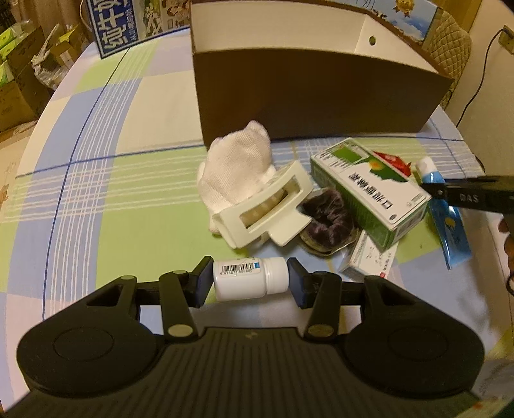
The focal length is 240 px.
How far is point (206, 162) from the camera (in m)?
0.20
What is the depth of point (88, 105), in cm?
29.7
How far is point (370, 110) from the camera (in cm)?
25.3
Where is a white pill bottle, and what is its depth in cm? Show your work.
Location: (243, 277)
Opposite edges: (249, 257), (253, 298)
Size in pixels = √((253 - 249)² + (298 - 257)²) = 41 px
Actual size ≈ 2.4 cm
Distance from the camera = focal length × actual size / size in pixels = 240 × 2.4 / 41 = 14.0 cm
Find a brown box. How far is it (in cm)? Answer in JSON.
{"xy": [311, 68], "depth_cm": 19.0}
